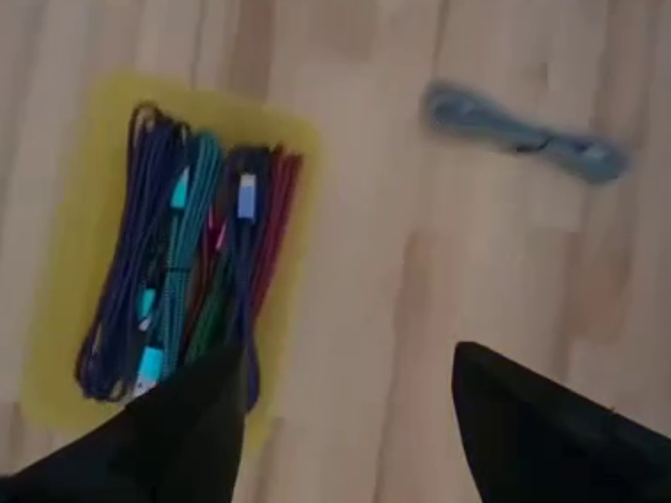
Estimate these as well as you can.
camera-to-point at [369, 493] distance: 0.376 metres
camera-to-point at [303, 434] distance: 0.364 metres
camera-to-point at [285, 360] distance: 0.363 metres
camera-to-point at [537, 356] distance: 0.420 metres
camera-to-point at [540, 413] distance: 0.076 metres
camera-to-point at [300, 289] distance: 0.368 metres
